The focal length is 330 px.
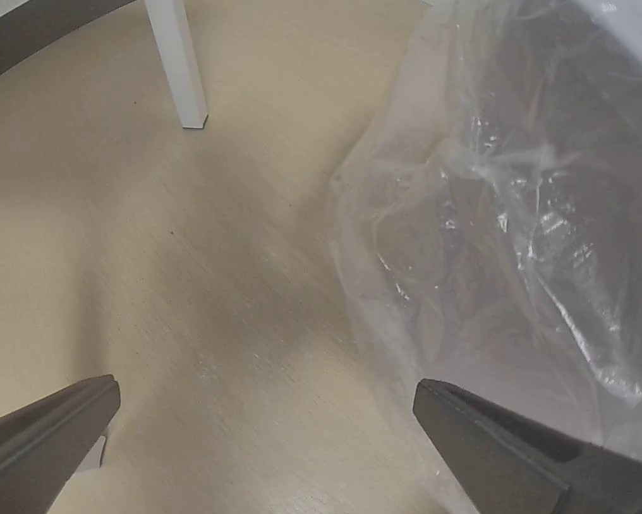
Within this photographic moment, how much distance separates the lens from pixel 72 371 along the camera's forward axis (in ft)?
0.69

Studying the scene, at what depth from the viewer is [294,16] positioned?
1.503 feet

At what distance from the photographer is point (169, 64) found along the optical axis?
248 mm

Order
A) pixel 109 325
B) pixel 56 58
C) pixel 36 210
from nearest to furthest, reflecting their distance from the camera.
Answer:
pixel 109 325 < pixel 36 210 < pixel 56 58

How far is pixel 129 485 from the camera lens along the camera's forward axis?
0.18 m

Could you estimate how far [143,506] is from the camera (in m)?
0.18

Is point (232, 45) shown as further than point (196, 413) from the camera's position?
Yes

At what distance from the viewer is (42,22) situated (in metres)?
0.35

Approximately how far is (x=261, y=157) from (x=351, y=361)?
0.694 feet

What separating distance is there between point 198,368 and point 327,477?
0.12 meters

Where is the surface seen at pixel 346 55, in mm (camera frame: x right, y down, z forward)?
(45, -284, 416)

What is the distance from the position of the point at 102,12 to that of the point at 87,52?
151mm

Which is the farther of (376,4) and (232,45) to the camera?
(376,4)

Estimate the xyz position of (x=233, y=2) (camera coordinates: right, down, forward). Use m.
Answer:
(-0.143, -0.459, 0.470)

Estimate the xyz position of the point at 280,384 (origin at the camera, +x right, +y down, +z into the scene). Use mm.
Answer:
(-28, 94, 233)

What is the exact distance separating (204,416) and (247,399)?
0.111 ft

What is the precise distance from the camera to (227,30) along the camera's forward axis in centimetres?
42.5

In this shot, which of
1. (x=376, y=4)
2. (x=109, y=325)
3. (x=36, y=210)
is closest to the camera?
(x=109, y=325)

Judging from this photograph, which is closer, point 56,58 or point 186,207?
point 186,207

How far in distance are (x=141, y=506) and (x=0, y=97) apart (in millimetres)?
596

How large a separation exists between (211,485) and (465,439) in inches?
7.87

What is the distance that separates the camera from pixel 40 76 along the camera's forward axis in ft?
1.14

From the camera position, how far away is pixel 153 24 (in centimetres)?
21.0
